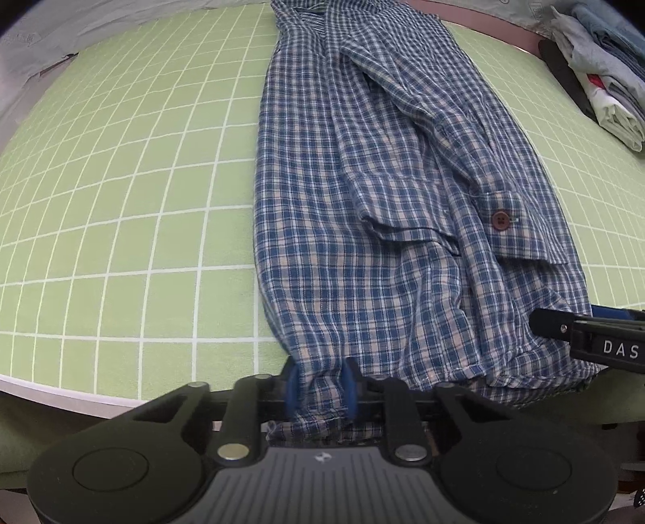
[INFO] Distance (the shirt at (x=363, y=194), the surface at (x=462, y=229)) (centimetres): 7
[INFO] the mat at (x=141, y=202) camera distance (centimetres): 20
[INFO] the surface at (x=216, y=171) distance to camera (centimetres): 22
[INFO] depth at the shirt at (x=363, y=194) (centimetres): 18
